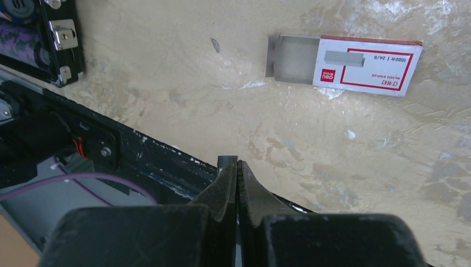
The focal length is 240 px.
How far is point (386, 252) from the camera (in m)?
0.030
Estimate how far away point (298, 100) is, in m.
0.223
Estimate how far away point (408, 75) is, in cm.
17.1
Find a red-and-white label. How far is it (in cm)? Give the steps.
Pixel: (344, 64)
Edge pixels: (317, 59), (414, 69)
Span in pixels = √((414 - 317)² + (69 - 59)²) = 98 px
True span ≈ 6.7 cm
Distance = focal length · true span / span in pixels = 240 · 6.7 / 98 = 16.4 cm
